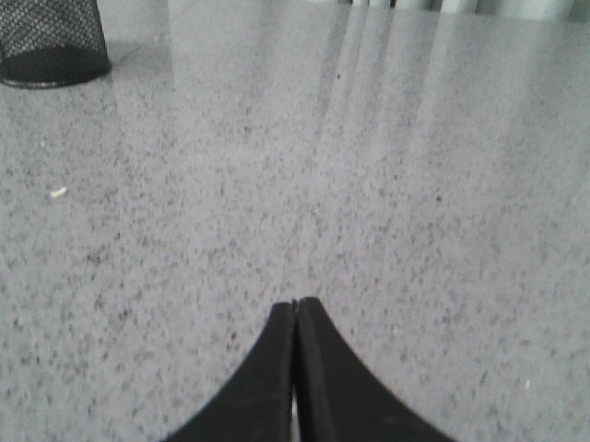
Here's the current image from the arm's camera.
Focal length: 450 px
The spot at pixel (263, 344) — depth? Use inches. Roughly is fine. It's 4in away.
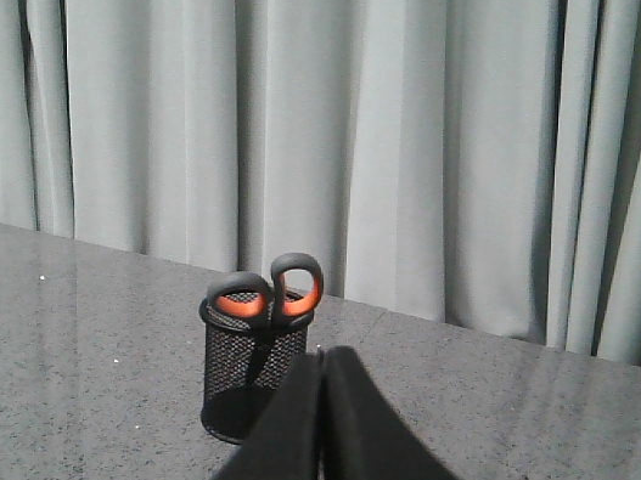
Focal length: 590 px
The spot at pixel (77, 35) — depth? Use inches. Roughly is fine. It's 32in away.
